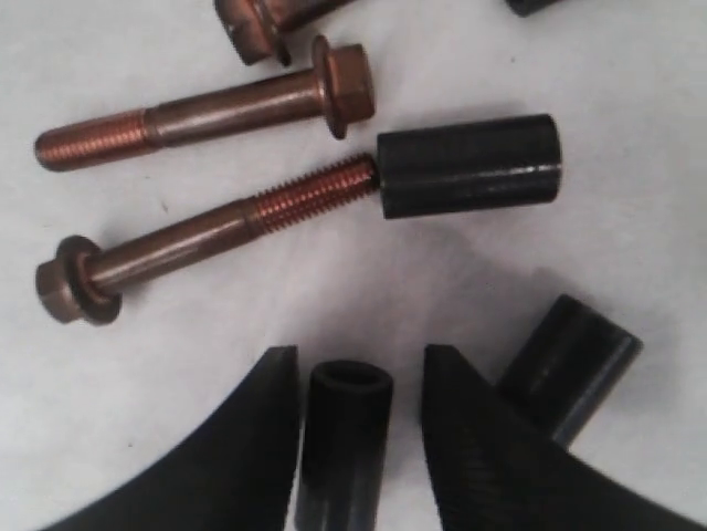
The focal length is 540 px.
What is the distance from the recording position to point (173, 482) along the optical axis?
0.226 feet

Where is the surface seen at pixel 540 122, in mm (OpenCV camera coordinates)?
(35, -22, 102)

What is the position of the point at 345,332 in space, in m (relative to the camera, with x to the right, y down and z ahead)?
(-0.002, 0.020, 0.123)

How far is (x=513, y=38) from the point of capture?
11.6 cm

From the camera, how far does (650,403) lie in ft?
0.389

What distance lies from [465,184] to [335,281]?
3.7cm

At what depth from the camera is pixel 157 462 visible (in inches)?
2.92

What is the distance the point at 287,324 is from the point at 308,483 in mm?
33

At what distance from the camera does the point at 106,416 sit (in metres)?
0.129

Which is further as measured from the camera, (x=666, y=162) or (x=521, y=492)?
(x=666, y=162)

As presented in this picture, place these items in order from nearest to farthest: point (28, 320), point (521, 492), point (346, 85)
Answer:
point (521, 492) → point (346, 85) → point (28, 320)

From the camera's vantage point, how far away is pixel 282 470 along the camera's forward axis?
99 millimetres

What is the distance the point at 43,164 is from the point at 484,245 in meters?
0.096

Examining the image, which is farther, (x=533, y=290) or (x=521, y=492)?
(x=533, y=290)

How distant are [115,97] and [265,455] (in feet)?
0.278

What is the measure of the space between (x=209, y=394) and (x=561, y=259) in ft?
0.277

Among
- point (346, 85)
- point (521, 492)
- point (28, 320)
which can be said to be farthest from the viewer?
point (28, 320)

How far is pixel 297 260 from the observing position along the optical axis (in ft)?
0.401

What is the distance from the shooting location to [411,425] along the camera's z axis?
0.403 ft

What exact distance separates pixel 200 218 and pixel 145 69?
0.038 m

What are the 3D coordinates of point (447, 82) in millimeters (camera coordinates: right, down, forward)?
(20, -34, 117)

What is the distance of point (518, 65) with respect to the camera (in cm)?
11.6
